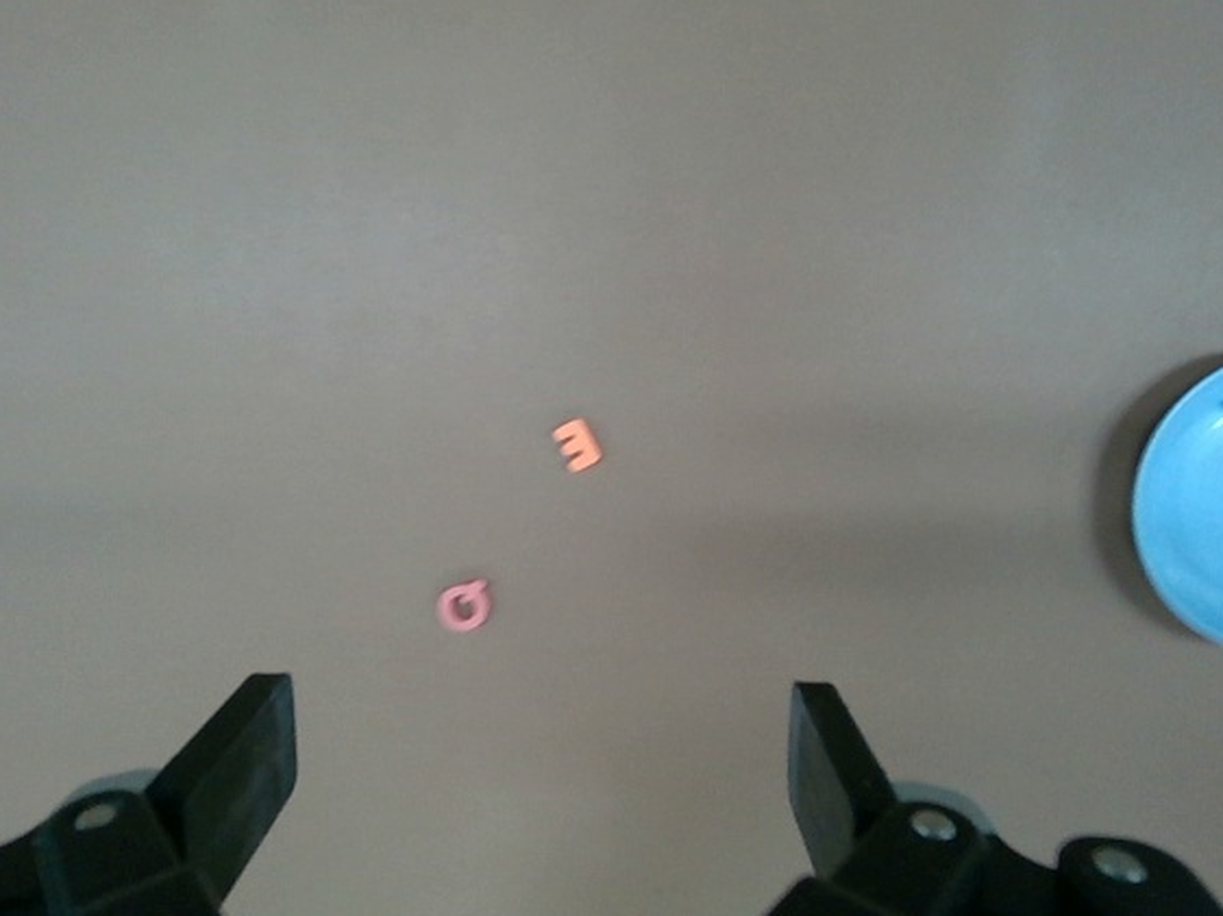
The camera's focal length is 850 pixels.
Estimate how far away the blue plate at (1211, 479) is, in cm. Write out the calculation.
Real size ≈ 16.9 cm
Opposite edges: (1208, 377), (1208, 636)
Size in pixels = 636 − 377 = 259 px
Depth = focal length × real size / size in pixels = 850 × 16.9 / 259 = 55.5 cm
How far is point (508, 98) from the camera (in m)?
0.555
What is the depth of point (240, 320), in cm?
57.5
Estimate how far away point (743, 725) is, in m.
0.587
